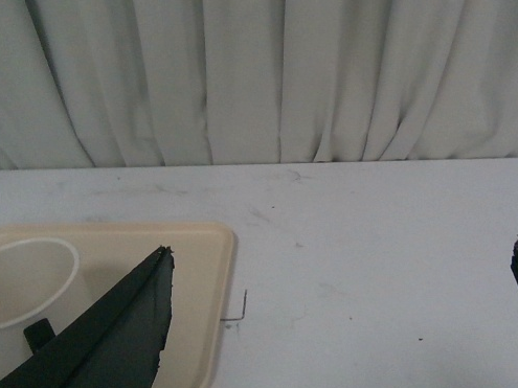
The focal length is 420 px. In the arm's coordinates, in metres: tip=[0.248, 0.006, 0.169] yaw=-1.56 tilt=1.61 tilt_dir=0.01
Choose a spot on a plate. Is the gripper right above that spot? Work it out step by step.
Plate: at (209, 309)
Spot straight below the gripper: below the picture
Gap right in the picture ≈ -0.093 m
Gap up in the picture ≈ 0.204 m
Picture right, in the arm's axes = (cos(yaw), sin(yaw)) = (cos(-1.56), sin(-1.56)) = (0.011, -1.000)
Picture up, in the arm's axes = (-sin(yaw), cos(yaw)) = (1.000, 0.011)
Move = gap right · picture right + gap up · picture up = -0.093 · (0.011, -1.000) + 0.204 · (1.000, 0.011) = (0.203, 0.095) m
Goal = tip + move = (0.248, 0.006) + (0.203, 0.095) = (0.451, 0.101) m
Distance to move = √(0.203² + 0.095²) = 0.224 m
Lined up (within 0.02 m)? 0.224 ≥ 0.02, so no
